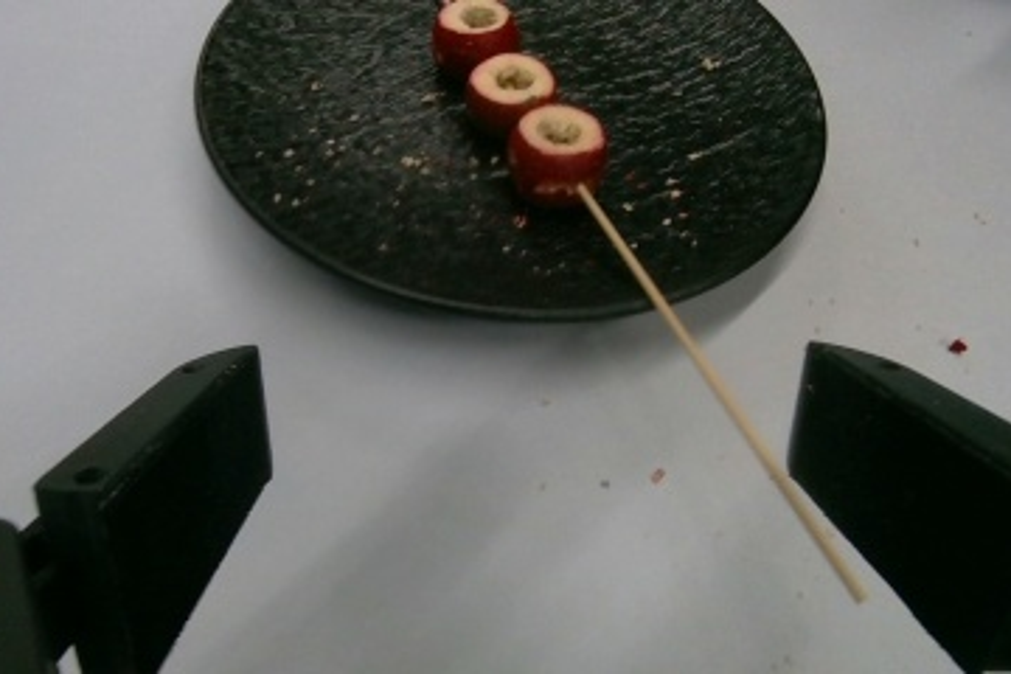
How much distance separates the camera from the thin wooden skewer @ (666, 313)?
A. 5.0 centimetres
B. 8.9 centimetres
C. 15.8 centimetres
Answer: C.
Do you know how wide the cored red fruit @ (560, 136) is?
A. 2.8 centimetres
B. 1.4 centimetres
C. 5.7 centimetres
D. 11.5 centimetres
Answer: A.
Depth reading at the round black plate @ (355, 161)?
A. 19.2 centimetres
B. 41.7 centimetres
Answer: A.
